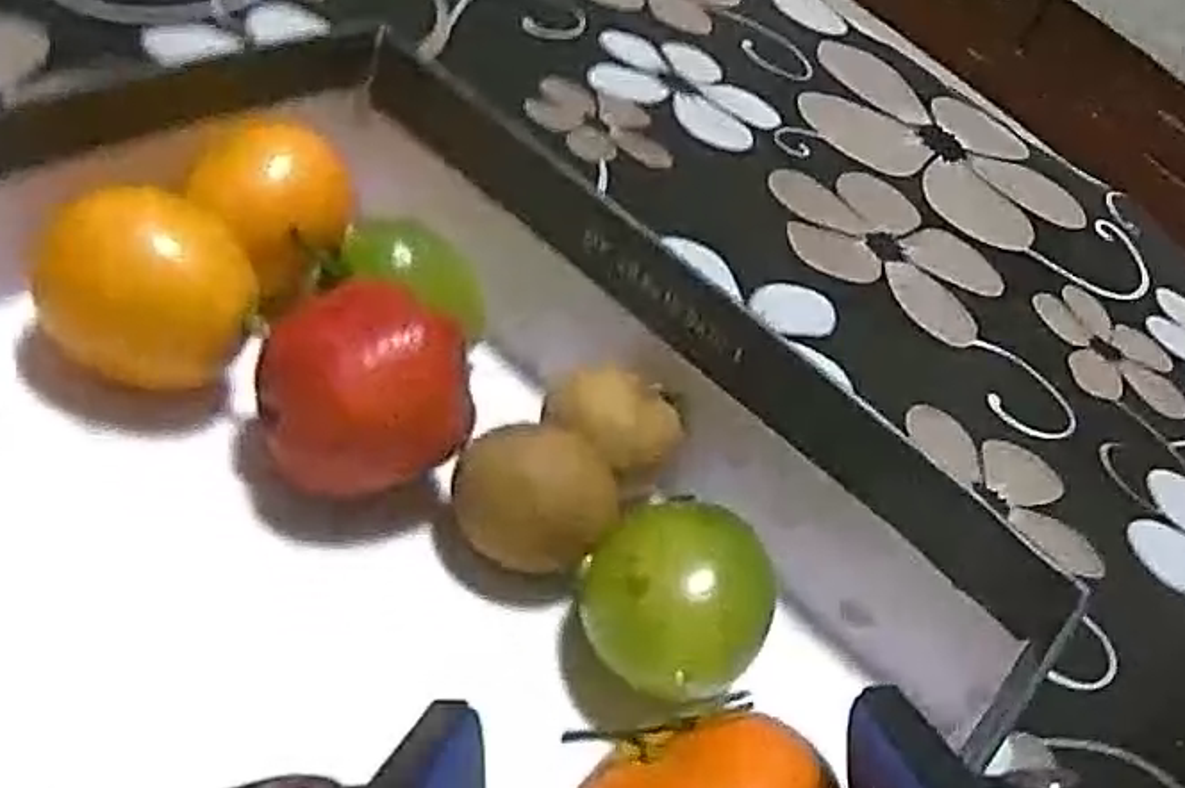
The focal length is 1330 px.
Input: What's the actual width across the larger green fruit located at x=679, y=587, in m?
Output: about 0.029 metres
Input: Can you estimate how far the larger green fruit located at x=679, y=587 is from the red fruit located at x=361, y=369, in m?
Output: about 0.059 metres
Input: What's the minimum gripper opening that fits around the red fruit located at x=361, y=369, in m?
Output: about 0.033 metres
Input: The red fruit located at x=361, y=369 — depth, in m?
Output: about 0.200 metres
